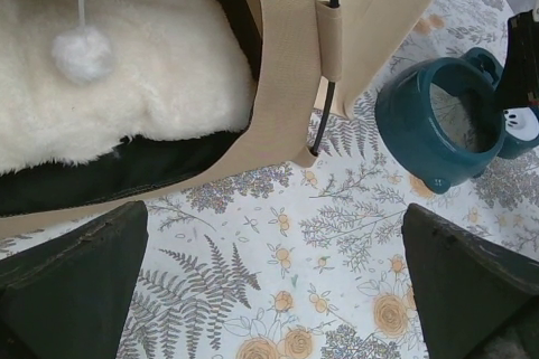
With the wrist camera held in place, toward which side should the dangling pom-pom at <82, 54> be moved to centre it horizontally in the image?
Answer: right
Can you confirm whether the dangling pom-pom at <82, 54> is wider than 80 mm? (Y/N)
Answer: N
